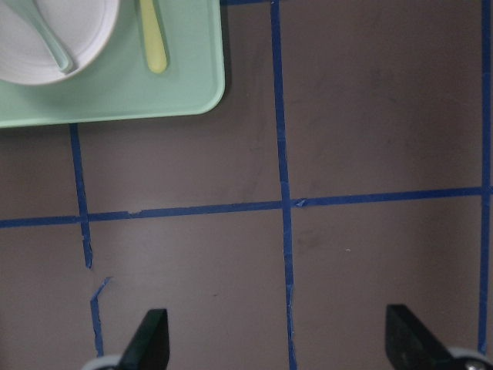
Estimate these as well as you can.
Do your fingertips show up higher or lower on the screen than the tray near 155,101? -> Lower.
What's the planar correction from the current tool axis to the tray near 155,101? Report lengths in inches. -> Left by 4.7in, then up by 5.0in.
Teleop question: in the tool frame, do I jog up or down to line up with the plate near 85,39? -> Up.
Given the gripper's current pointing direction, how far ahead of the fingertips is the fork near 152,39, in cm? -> 25.4cm.
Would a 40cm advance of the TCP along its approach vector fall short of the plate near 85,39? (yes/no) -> No.
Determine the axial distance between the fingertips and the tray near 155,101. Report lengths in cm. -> 26.2cm.
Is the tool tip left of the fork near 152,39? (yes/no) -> No.
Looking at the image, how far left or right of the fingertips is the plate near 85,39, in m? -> Left by 0.192m.
